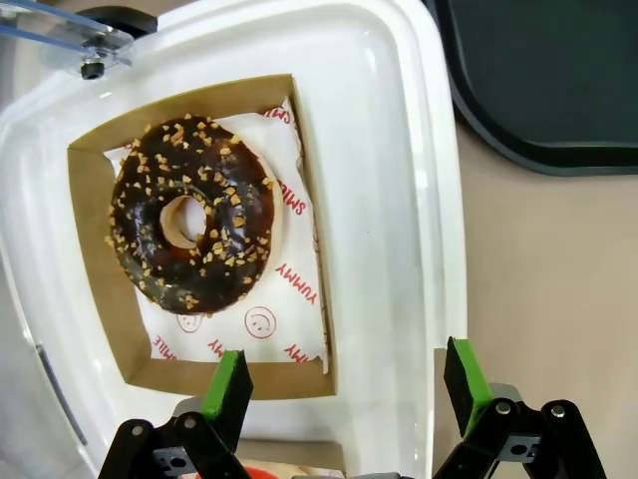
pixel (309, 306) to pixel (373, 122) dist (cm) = 10
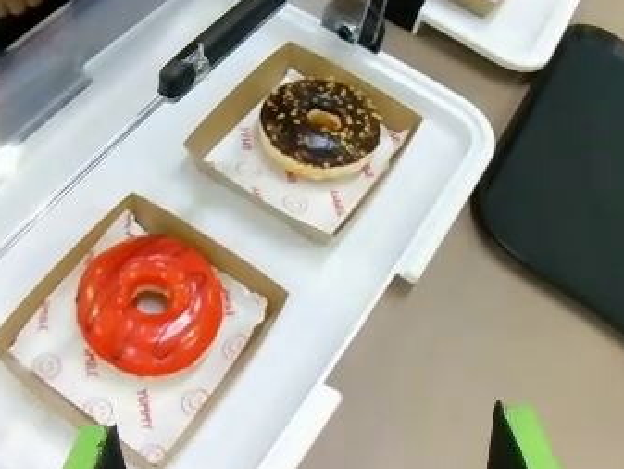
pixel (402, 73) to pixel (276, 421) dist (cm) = 31
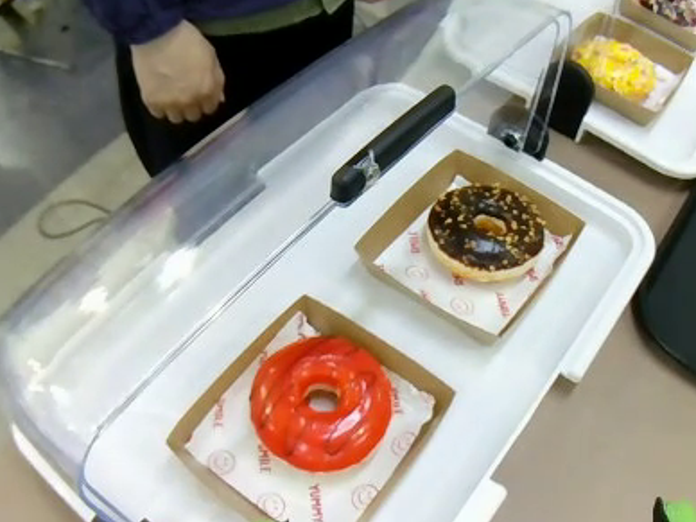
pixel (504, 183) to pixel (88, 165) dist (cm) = 167
